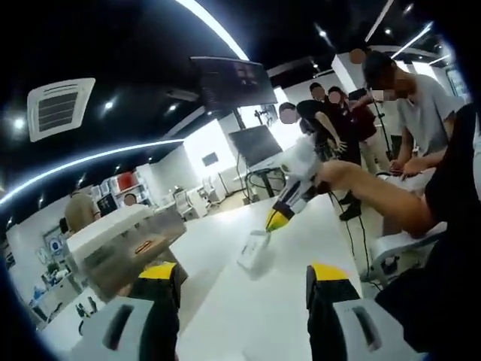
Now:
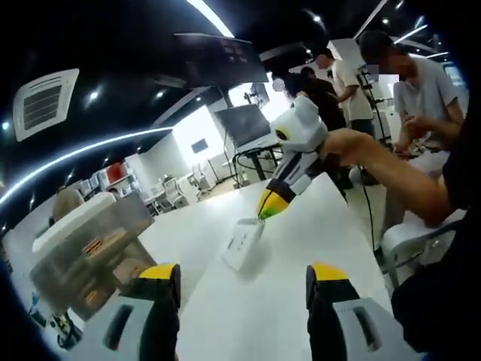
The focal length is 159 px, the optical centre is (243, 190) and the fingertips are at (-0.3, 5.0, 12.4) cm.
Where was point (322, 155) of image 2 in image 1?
[316, 183]
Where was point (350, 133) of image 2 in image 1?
[339, 165]
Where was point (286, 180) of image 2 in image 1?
[287, 203]
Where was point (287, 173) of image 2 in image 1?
[288, 197]
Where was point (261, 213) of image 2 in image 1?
[269, 227]
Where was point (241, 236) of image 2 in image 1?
[252, 244]
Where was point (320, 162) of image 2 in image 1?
[314, 188]
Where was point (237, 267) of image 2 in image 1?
[248, 271]
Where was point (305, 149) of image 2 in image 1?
[302, 179]
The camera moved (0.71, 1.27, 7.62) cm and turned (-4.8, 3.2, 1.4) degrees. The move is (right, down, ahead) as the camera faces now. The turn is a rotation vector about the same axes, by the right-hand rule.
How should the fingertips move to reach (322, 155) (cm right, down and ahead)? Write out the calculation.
Same point in image 1: (316, 183)
Lens distortion: too large to triangulate
Depth by eye: about 22.4 cm
Right of the camera: about 12.5 cm
Down from the camera: about -5.6 cm
From the fingertips = (right, down, depth) - fingertips = (12.5, -5.6, 22.4) - (-0.3, 5.0, 12.4) = (12.8, -10.6, 10.0) cm
Between the fingers? no
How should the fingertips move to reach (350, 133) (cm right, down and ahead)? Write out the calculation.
Same point in image 1: (339, 165)
Lens distortion: too large to triangulate
Depth by eye: about 20.6 cm
Right of the camera: about 17.7 cm
Down from the camera: about -9.5 cm
From the fingertips = (right, down, depth) - fingertips = (17.7, -9.5, 20.6) - (-0.3, 5.0, 12.4) = (18.0, -14.5, 8.2) cm
Between the fingers? no
